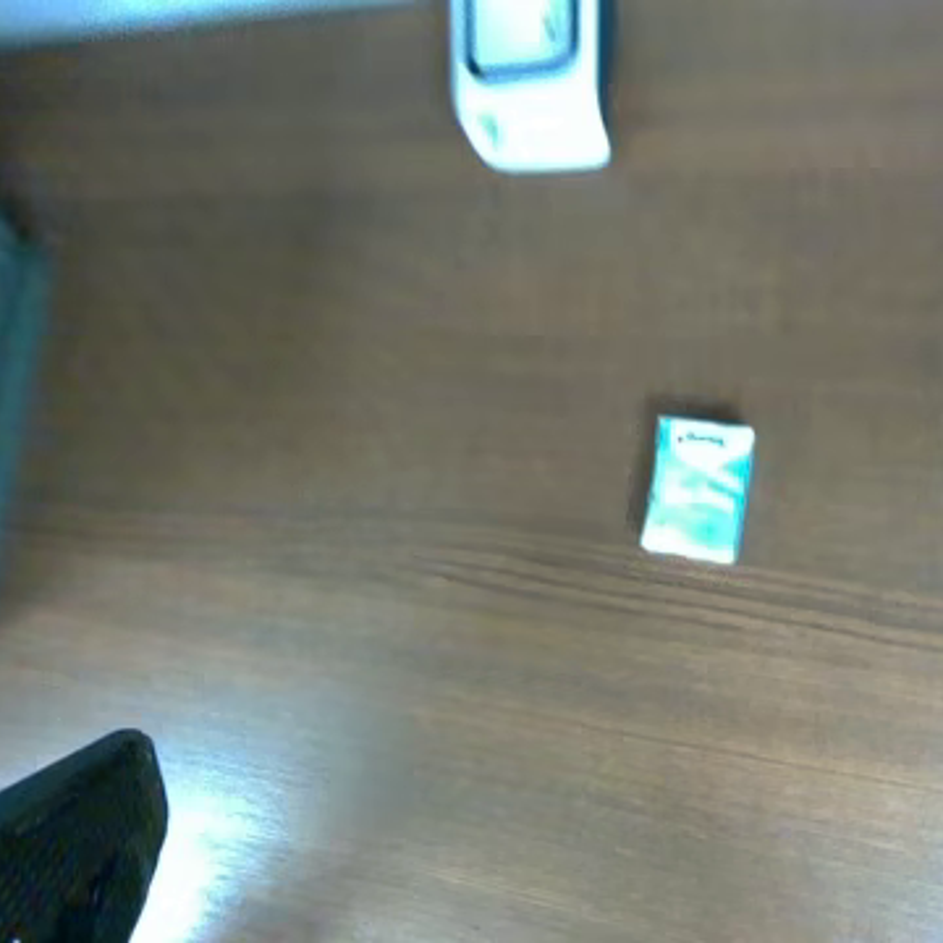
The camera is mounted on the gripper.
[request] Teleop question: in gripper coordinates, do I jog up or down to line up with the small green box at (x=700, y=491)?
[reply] Down.
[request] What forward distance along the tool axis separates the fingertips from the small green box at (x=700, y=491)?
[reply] 34.9 centimeters.
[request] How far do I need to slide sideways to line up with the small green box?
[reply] Right 6.7 centimeters.
